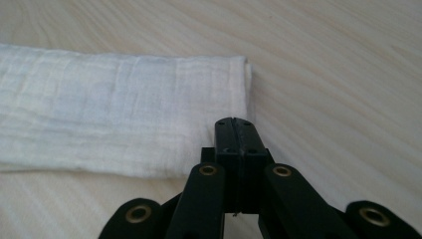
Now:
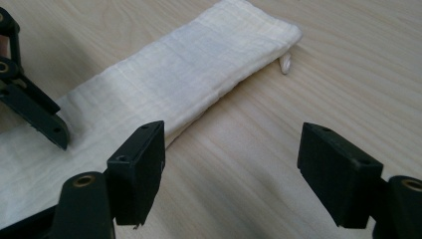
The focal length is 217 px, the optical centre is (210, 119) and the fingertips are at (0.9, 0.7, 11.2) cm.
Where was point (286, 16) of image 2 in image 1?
[250, 40]
